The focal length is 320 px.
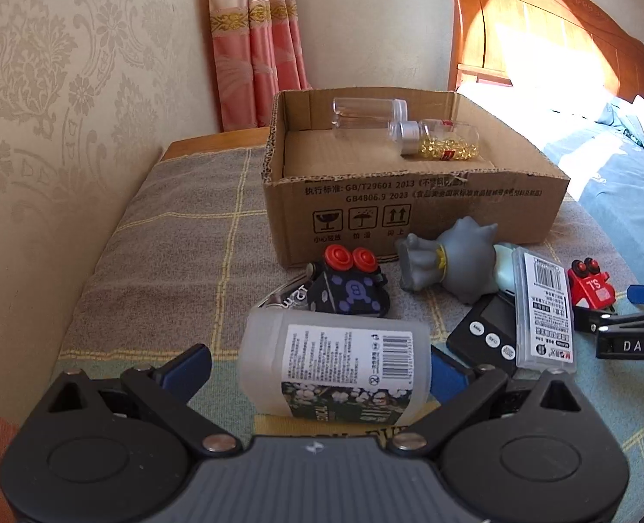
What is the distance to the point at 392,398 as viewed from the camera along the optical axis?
0.122m

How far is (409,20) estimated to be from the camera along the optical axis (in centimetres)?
107.9

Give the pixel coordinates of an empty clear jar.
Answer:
[368, 112]

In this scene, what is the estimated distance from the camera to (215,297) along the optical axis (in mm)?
227

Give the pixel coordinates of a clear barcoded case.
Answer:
(542, 314)

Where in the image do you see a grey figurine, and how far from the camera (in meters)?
(452, 257), 0.200 meters

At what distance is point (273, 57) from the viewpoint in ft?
2.467

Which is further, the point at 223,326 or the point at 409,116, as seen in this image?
the point at 409,116

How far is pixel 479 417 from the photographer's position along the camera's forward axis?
7.0 centimetres

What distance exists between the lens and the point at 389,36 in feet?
3.715

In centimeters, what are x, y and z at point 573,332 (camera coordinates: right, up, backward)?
(18.0, -4.9, -17.5)

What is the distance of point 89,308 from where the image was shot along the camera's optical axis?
0.706 feet

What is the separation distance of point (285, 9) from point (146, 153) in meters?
0.706

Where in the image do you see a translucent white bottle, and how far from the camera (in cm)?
(335, 365), 12.6 cm

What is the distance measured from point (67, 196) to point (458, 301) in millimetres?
342

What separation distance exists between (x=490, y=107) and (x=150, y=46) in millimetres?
1098

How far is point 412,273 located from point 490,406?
0.125m

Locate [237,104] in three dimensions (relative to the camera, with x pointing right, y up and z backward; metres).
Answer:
(-0.228, 0.428, -0.784)

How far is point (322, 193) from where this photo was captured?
0.199 metres

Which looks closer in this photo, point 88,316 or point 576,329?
point 576,329

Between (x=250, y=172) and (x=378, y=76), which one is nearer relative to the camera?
(x=250, y=172)

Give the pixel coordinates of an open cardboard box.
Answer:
[404,206]
